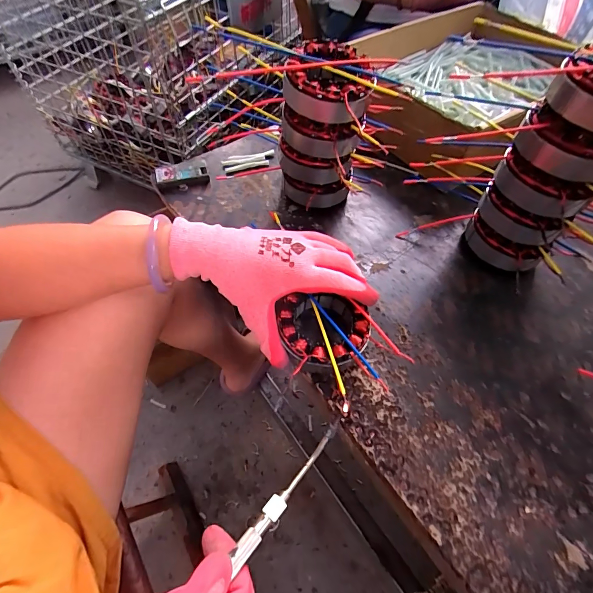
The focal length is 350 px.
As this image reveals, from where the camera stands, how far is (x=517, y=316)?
0.372 m

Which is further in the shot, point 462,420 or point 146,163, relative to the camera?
point 146,163

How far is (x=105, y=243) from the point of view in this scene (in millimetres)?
296

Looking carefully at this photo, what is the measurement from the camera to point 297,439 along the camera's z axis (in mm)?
679

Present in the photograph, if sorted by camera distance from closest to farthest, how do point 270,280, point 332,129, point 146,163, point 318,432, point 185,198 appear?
point 270,280
point 332,129
point 185,198
point 318,432
point 146,163

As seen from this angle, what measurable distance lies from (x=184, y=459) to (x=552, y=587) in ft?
2.353

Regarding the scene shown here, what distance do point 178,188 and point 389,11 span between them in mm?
724

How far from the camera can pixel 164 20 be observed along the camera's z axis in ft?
2.510

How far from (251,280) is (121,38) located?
1.106 m

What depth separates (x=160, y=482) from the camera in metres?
0.756

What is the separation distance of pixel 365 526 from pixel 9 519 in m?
0.525

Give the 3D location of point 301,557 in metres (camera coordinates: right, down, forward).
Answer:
(0.010, 0.523, 0.697)

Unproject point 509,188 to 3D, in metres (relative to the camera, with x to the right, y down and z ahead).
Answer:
(0.204, -0.103, 0.338)

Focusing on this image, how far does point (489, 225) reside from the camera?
1.239 feet

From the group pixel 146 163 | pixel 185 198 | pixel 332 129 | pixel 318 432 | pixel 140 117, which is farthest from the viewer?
pixel 146 163

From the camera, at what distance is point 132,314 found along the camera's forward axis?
13.96 inches

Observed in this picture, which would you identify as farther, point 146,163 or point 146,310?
point 146,163

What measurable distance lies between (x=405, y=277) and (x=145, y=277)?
0.270 metres

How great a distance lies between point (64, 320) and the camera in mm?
326

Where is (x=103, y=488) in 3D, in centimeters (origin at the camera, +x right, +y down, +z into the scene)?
(-20.3, 20.2, 36.3)

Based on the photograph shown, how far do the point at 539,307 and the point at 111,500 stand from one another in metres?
0.502

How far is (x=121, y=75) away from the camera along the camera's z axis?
116.3 centimetres

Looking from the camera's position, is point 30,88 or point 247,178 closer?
point 247,178
